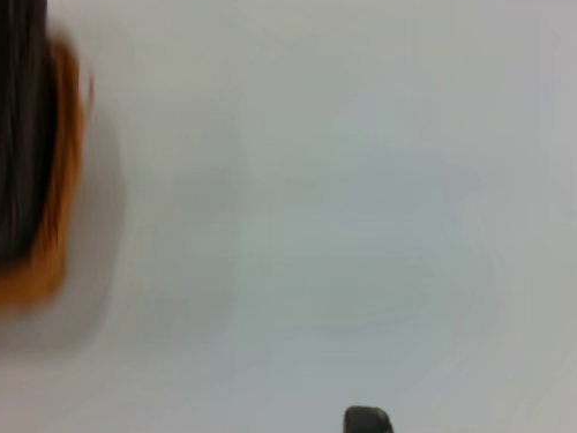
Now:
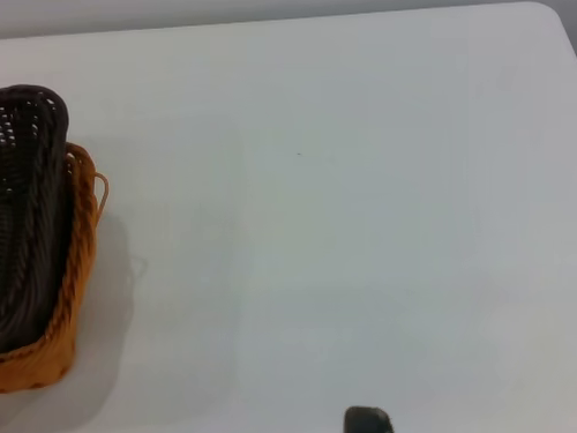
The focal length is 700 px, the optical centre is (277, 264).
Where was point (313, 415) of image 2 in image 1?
[320, 327]
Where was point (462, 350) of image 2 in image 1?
[477, 263]
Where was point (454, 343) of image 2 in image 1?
[469, 256]
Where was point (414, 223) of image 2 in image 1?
[435, 125]
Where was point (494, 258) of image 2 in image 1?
[518, 165]
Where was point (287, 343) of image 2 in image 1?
[296, 253]
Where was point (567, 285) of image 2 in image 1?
out of view
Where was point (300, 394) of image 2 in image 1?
[308, 305]
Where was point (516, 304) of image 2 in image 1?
[537, 215]
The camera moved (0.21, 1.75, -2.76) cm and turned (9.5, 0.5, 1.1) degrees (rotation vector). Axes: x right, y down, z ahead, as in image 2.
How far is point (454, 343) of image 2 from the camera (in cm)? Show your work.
Match in image 1: (469, 256)
Lens distortion: small
With the camera's turn undone = (469, 256) rotated by (-9.5, -0.5, -1.1) degrees = (466, 369)
Shift in y = 369 − 343 = 26 px
Pixels from centre = 369 − 264 = 105 px
Depth = (focal length × move down − pixels from centre × move ahead) ÷ shift = (700 × 1.75 − 105 × (-2.76)) ÷ 26 = (1225 − (-289.8)) ÷ 26 = 1514.8 ÷ 26 = 58.3 cm
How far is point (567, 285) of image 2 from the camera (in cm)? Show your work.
Match in image 1: out of view, so can't triangulate
Depth by eye ≈ 59.6 cm
